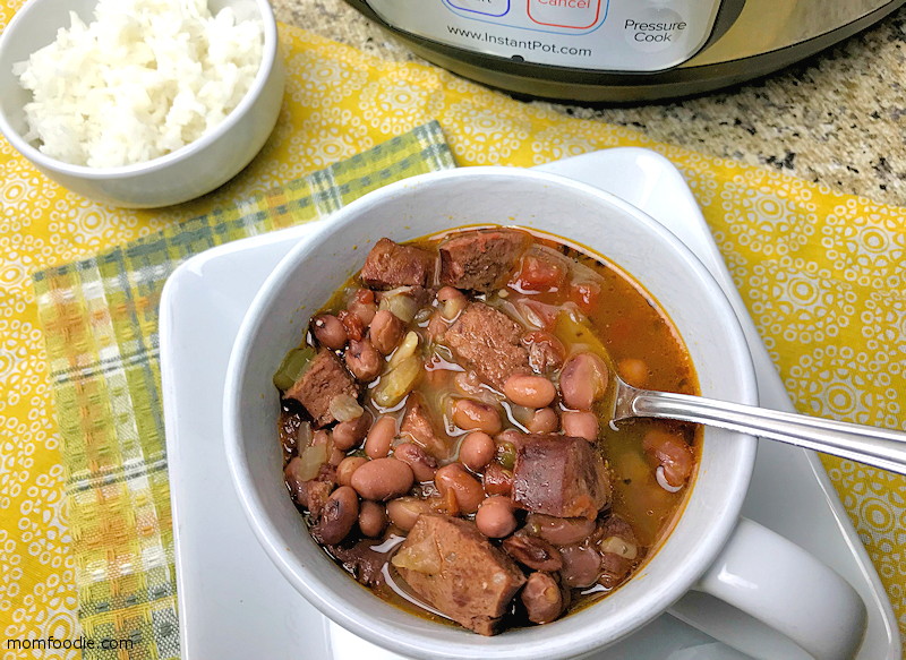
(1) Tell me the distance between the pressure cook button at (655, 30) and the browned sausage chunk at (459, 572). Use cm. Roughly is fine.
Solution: 15
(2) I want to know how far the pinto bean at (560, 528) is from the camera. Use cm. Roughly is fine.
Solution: 27
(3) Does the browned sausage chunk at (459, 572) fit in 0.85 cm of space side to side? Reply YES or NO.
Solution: NO
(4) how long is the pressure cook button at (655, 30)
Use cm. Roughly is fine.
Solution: 2
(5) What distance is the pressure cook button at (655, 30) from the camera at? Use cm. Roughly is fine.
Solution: 32
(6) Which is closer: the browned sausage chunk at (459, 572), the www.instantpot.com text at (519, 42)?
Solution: browned sausage chunk
